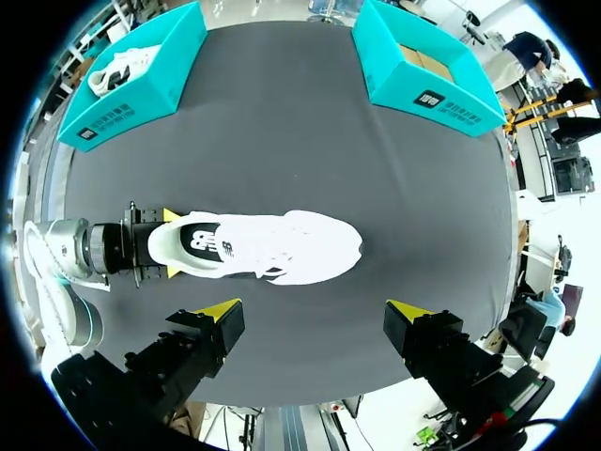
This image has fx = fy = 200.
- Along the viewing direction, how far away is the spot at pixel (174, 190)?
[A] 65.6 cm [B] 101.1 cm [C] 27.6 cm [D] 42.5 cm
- [C]
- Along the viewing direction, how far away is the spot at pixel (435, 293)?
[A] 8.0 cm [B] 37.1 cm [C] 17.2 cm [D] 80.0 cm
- [B]
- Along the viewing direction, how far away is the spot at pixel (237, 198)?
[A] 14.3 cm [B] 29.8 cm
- [B]
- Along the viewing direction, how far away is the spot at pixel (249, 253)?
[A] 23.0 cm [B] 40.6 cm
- [A]
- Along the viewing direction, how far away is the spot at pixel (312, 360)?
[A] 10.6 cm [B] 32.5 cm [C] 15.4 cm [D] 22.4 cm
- [B]
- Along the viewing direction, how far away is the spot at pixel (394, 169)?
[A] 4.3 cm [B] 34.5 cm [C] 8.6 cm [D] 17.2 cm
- [B]
